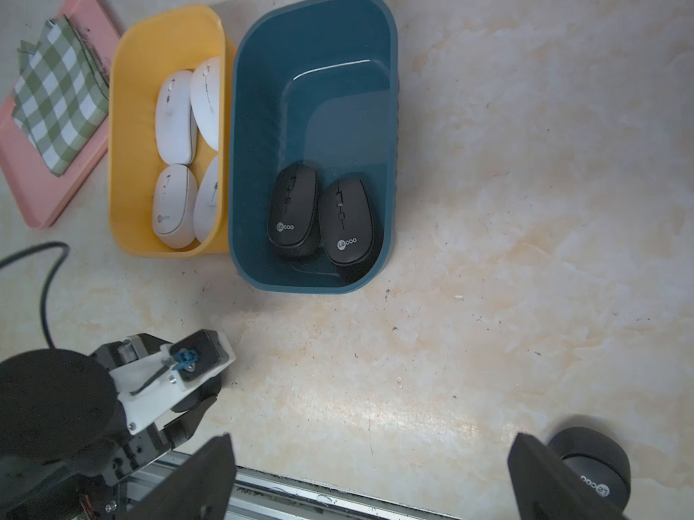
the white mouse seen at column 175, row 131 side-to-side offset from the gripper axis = 24.0 centimeters left.
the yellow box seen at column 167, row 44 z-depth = 33.2 centimeters.
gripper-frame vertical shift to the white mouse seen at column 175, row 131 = 7.5 centimeters up.
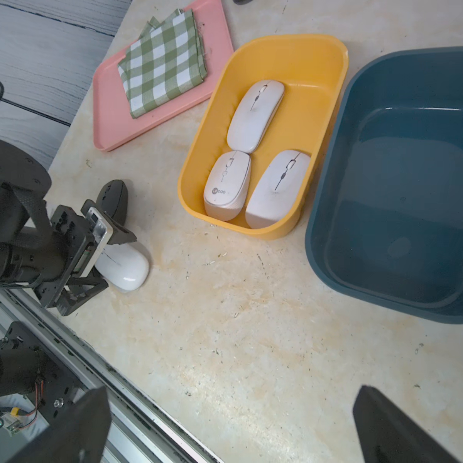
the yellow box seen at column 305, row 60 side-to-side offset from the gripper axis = 8.9 centimeters right.
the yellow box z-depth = 33.9 centimeters.
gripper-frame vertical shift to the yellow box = 13.6 centimeters up.
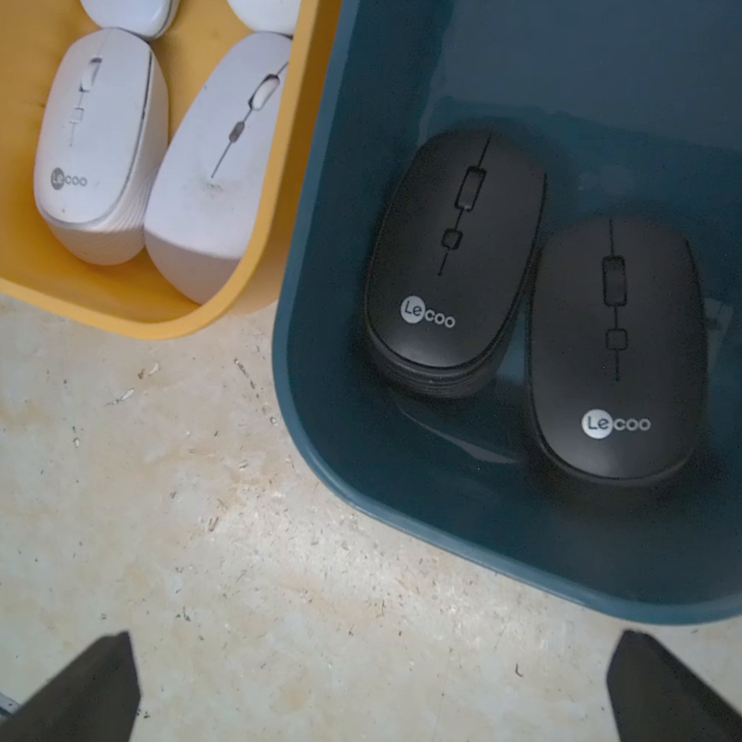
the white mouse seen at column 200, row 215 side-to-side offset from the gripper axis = 7.5 centimeters left.
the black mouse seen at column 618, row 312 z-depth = 16.5 centimeters.
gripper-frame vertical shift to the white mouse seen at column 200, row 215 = 4.4 centimeters up.
